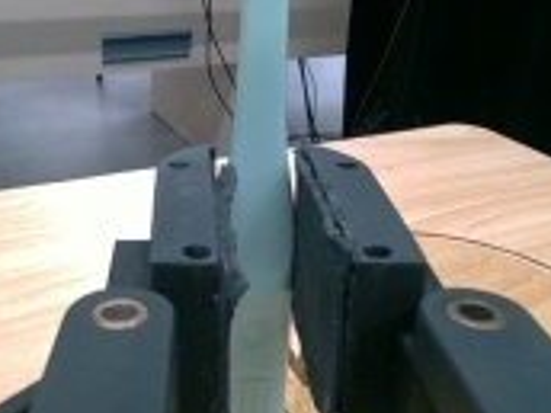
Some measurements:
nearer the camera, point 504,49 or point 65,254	point 65,254
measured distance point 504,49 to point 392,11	25.1 cm
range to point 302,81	185.6 cm
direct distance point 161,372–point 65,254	29.2 cm
